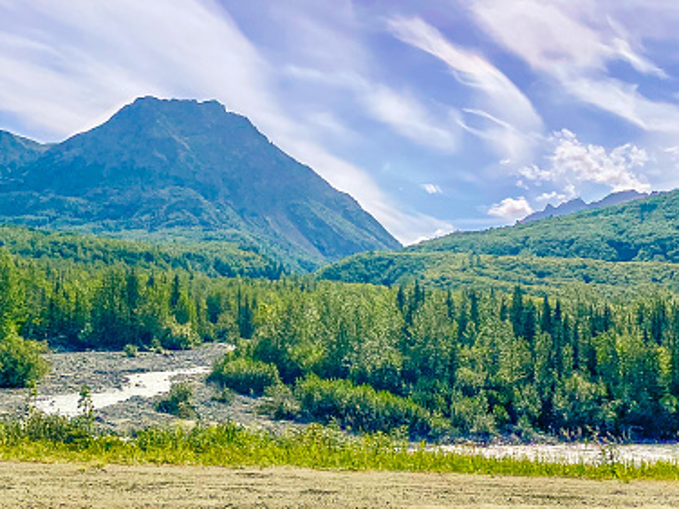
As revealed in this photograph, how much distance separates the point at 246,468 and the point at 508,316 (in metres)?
48.5

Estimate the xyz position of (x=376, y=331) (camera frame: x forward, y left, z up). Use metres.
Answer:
(57.40, -3.38, -7.03)

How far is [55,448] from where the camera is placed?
1588 centimetres

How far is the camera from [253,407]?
157 ft

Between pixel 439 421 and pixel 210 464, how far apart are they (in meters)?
32.0

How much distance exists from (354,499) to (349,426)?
32.3 meters

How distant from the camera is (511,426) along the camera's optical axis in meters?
46.5

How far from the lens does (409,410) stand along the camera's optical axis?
149ft

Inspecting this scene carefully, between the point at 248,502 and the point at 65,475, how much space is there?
4213 millimetres

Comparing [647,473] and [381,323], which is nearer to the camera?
[647,473]

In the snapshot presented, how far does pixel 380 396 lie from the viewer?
46.8m

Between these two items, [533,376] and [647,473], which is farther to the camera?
[533,376]

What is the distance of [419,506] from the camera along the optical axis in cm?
1240

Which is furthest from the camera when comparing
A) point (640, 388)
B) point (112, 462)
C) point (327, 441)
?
point (640, 388)

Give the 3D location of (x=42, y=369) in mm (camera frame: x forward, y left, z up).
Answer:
(52740, 25253, -9760)

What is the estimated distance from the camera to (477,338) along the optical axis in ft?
177

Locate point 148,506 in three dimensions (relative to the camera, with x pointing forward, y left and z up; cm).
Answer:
(1131, 346, -458)

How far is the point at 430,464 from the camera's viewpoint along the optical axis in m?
16.3

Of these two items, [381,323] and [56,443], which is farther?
[381,323]

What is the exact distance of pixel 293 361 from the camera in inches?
2272

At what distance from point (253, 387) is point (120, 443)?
39049 mm

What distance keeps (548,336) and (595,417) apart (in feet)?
26.3

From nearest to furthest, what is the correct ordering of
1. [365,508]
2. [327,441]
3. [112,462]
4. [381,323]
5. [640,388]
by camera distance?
1. [365,508]
2. [112,462]
3. [327,441]
4. [640,388]
5. [381,323]
